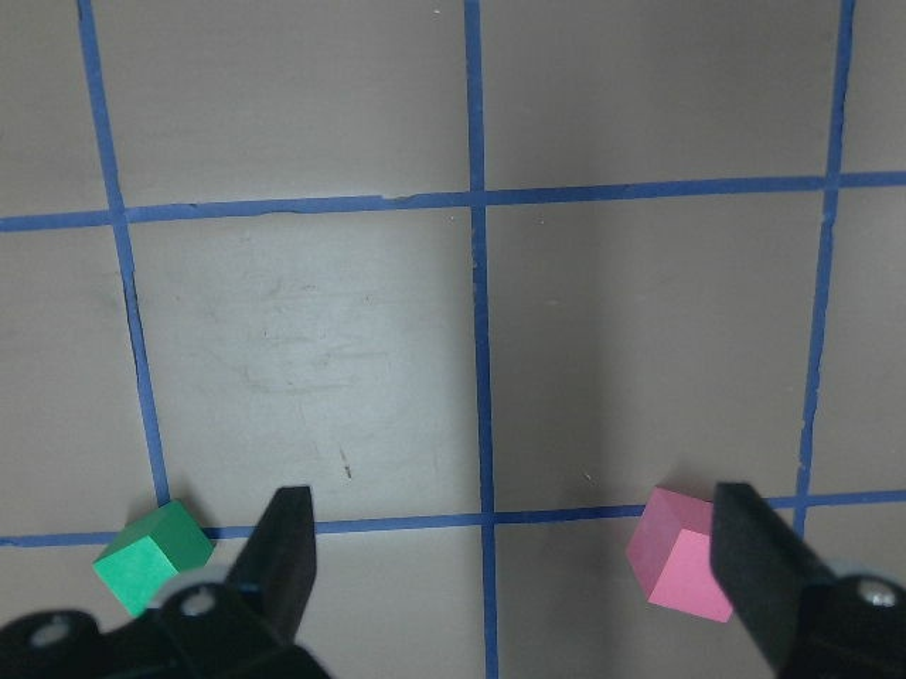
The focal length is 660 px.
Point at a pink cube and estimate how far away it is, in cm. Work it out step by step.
Position in the image: (680, 569)
Endpoints: (661, 489), (685, 611)
Size in the image = √((685 - 661)² + (611 - 489)²) = 124 px
Real size ≈ 8.4 cm
Depth = focal length × real size / size in the image = 660 × 8.4 / 124 = 44.7 cm
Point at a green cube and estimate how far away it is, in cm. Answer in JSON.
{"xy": [146, 558], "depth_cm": 45.1}
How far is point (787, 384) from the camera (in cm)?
47.9
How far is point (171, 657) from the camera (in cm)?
8.8
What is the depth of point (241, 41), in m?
0.413
